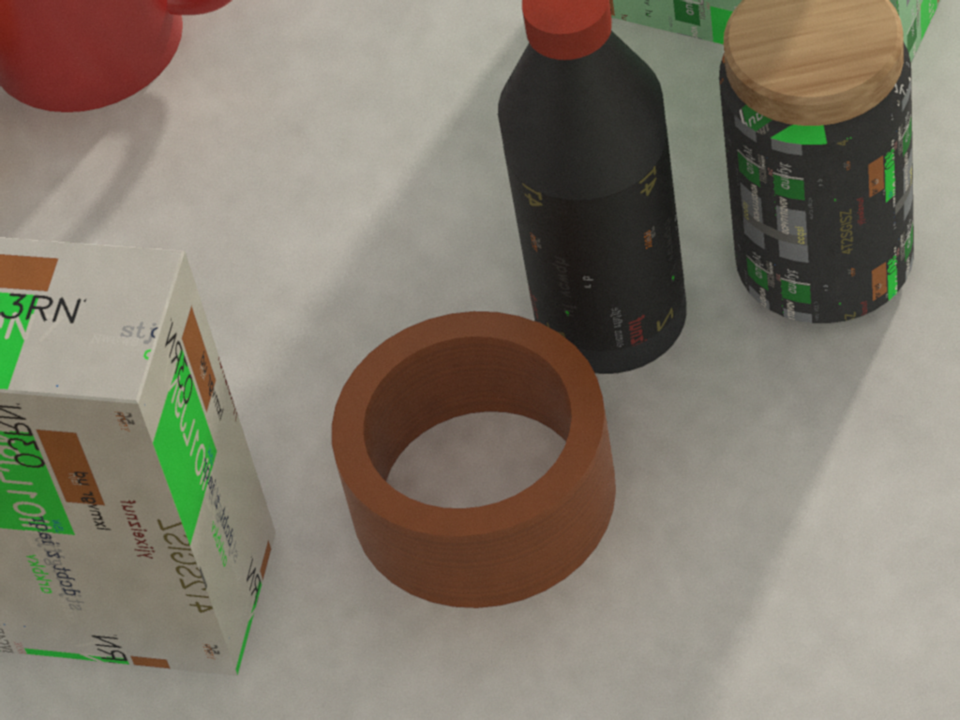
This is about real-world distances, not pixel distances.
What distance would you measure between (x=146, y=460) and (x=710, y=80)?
35.5 cm

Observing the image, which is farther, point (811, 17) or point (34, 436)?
point (811, 17)

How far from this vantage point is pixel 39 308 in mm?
992

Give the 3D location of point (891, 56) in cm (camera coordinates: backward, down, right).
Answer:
(-106.5, -10.6, 14.4)

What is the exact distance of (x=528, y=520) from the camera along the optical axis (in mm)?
1068

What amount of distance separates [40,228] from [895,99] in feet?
1.21

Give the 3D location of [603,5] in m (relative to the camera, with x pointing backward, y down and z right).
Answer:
(-1.035, -0.121, 0.042)

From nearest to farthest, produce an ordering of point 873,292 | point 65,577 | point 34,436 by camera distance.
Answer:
point 34,436, point 65,577, point 873,292

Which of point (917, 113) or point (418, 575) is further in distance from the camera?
point (917, 113)

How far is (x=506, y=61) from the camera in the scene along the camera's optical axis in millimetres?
1263

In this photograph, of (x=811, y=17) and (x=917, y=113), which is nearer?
(x=811, y=17)

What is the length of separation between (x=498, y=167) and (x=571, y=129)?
174 millimetres

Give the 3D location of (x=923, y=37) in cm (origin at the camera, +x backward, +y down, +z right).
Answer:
(-124.2, -13.2, 18.2)

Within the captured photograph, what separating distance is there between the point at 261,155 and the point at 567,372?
210 millimetres

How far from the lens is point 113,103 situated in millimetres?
1276

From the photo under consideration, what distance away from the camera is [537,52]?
3.442 ft

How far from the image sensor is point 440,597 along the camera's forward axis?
3.620 feet

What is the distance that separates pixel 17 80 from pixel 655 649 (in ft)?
1.26

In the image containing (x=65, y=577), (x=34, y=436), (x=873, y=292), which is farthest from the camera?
(x=873, y=292)

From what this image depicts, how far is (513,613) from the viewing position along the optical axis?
1101mm

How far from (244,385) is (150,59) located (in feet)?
0.56

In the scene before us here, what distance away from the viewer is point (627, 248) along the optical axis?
1.10m

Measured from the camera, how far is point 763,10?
108.5 cm
